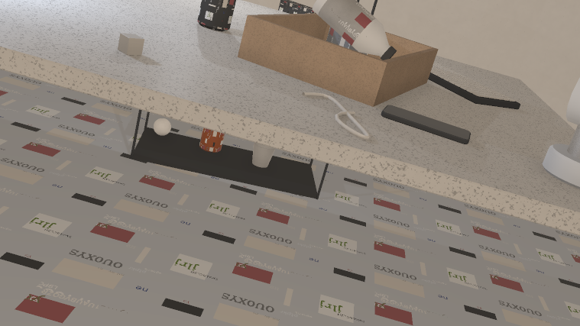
direct distance point (435, 127)–the phone at (426, 124): 0.6 in.
camera-to-point (390, 121) distance: 40.1 in.
measured distance the block at (131, 44) to the keyboard at (469, 88): 29.1 in.
the phone at (426, 124) camera distance: 40.5 in.
estimated 3D distance, point (562, 140) to point (390, 121): 15.9 in.
